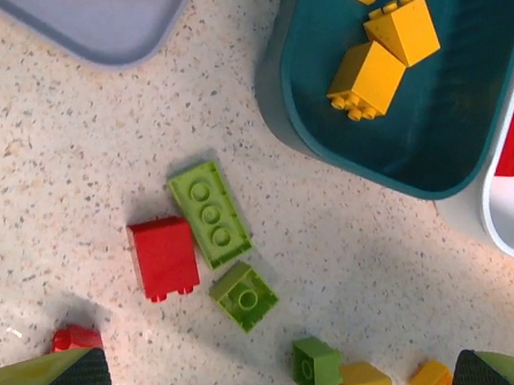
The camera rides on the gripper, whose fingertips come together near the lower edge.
Prompt: Determine the displacement, expressed in the gripper frame, that brings the fingertips to the yellow studded plastic brick @ column 362, row 89.
Response: 5.2 centimeters right, then 0.9 centimeters up, then 23.0 centimeters forward

Prompt: In a straight line, how far is the green brick @ column 201, row 197 from the fingertips?
Response: 19.7 centimeters

Prompt: I need to line up with the green square @ column 316, row 363. How far sideways?
Response: 2.4 centimeters right

Prompt: Is the dark teal plastic tray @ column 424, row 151 to the gripper's left or to its right?
Response: right

Prompt: If the hand keeps moving straight where it points, how far until the fingertips are level with the green square @ column 316, row 363?
Response: 15.4 centimeters

Prompt: How far away from the viewer does the dark teal plastic tray sit?
Response: 34.2 centimeters

